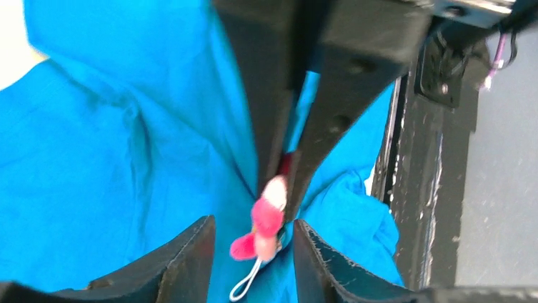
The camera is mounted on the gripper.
How far to the left or right of where the gripper is pointing is the garment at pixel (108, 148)?
A) 11.3 centimeters right
B) 11.3 centimeters left
B)
What is the projected distance from the fingertips to the garment along the approach direction?
A) 8.6 centimeters
B) 18.3 centimeters
A)
